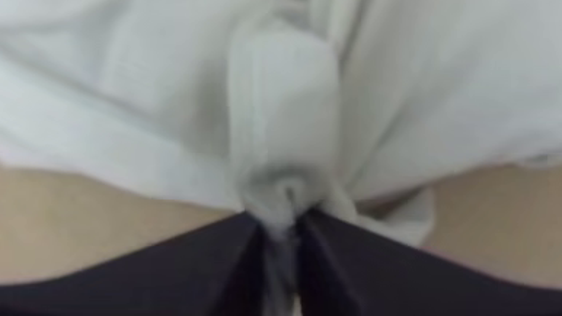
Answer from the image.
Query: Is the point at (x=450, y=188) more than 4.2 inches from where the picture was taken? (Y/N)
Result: Y
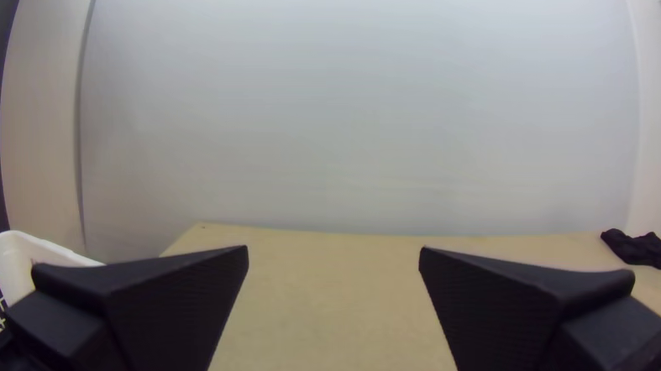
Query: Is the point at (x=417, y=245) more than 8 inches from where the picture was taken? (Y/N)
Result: Y
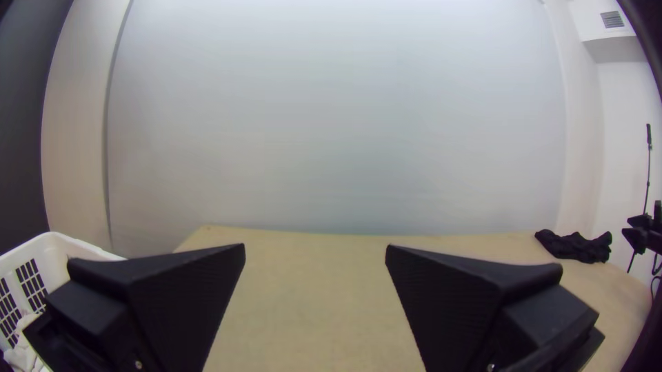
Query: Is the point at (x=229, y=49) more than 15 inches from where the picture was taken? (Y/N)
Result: Y
